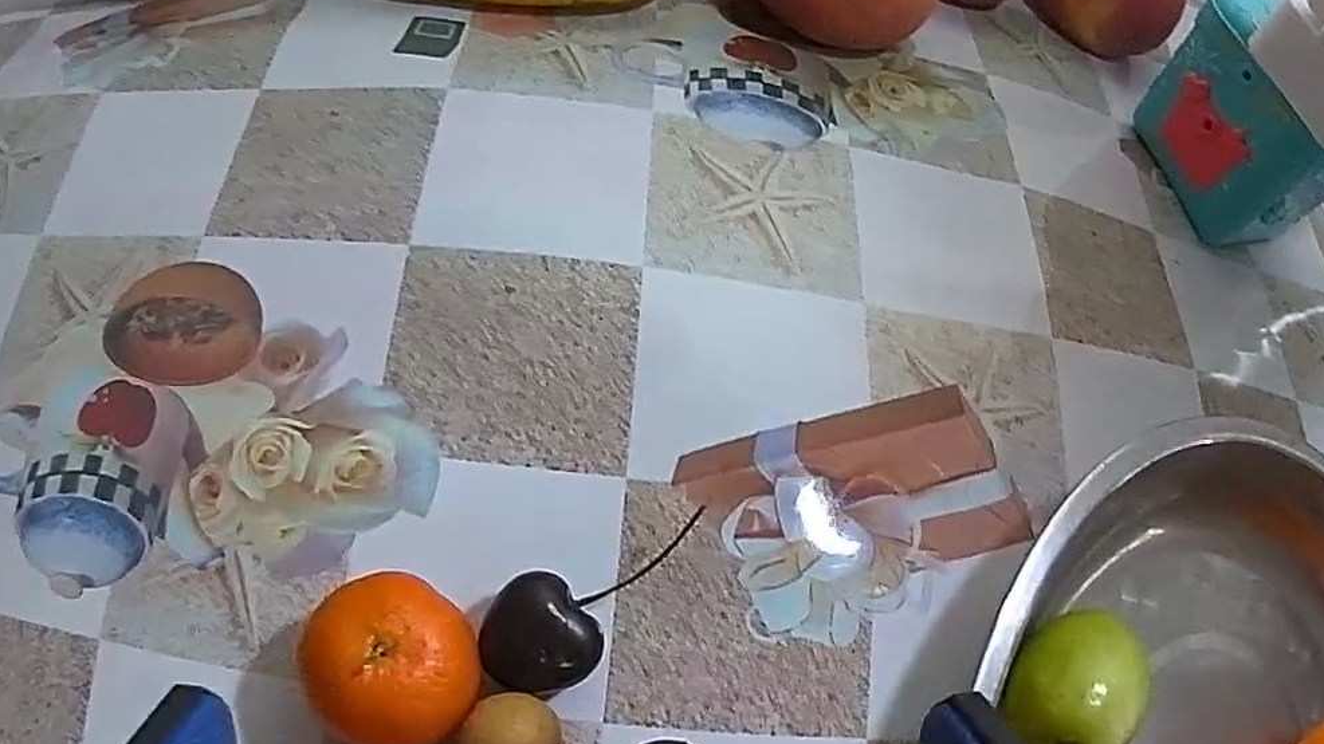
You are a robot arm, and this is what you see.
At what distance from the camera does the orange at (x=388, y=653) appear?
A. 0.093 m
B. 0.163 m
B.

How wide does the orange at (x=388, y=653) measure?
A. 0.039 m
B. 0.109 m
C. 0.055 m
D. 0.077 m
A.

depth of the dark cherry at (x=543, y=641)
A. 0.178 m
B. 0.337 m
A.

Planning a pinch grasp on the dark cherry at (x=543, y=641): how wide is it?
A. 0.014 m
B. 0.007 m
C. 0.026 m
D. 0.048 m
C.

